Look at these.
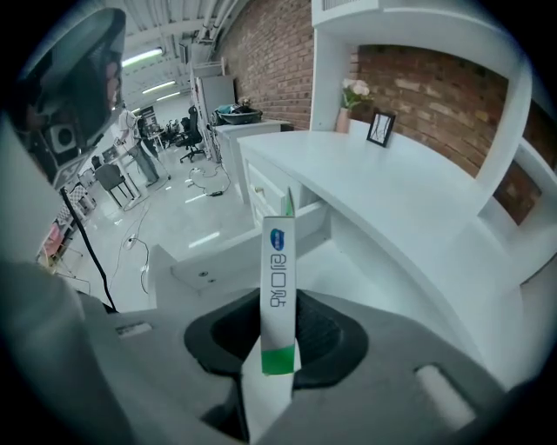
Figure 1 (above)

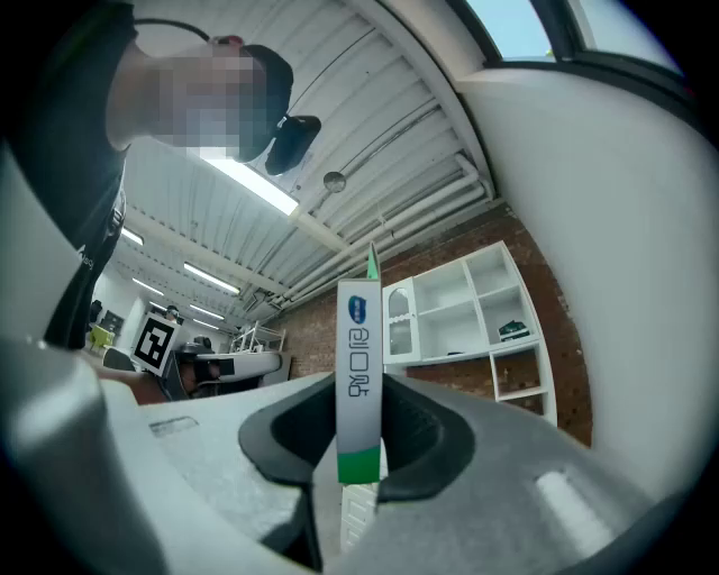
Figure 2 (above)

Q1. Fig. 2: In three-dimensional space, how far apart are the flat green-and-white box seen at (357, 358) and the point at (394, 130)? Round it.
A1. about 73 inches

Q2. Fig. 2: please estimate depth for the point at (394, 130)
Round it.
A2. about 47 inches

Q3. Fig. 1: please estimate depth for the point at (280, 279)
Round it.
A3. about 3 inches

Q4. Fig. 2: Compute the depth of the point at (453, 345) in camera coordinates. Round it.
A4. about 45 inches

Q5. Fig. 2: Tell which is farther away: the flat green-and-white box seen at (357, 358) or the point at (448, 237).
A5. the point at (448, 237)

